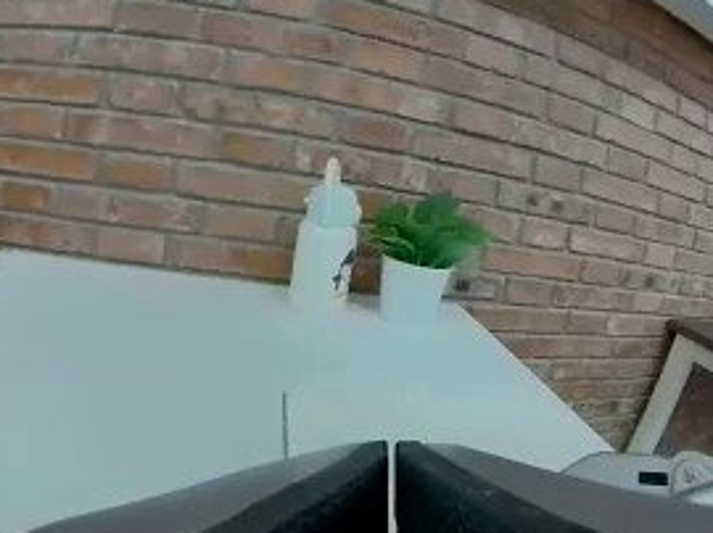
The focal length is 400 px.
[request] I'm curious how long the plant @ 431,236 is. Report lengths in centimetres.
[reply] 15.0 cm
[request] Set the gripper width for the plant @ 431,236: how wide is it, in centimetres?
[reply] 10.0 cm
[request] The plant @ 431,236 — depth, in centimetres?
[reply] 56.1 cm
